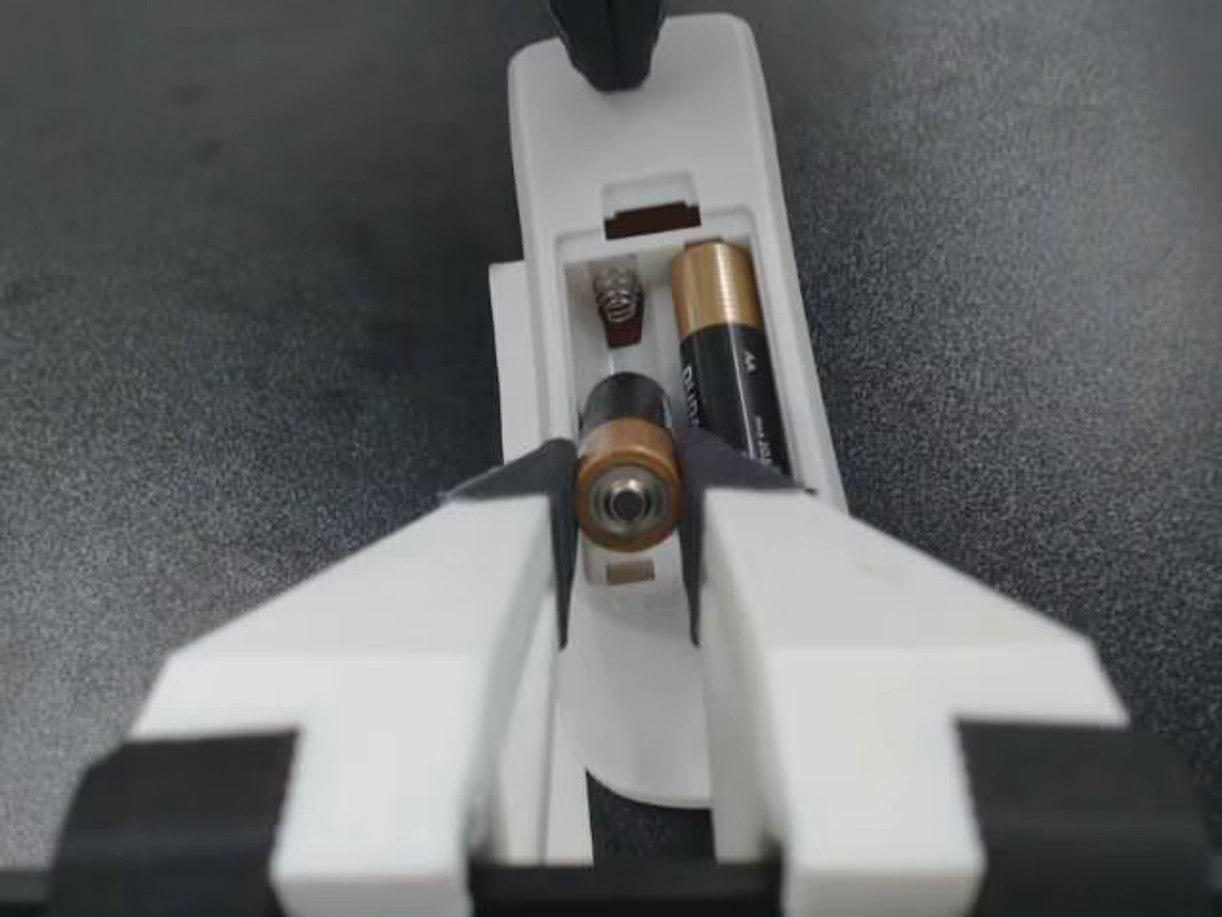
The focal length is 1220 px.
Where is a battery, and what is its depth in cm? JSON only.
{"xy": [722, 344], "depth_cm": 18.9}
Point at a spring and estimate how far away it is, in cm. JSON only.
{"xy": [617, 287], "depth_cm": 20.1}
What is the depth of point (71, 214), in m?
0.246
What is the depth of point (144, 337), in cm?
23.1
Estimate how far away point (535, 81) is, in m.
0.213
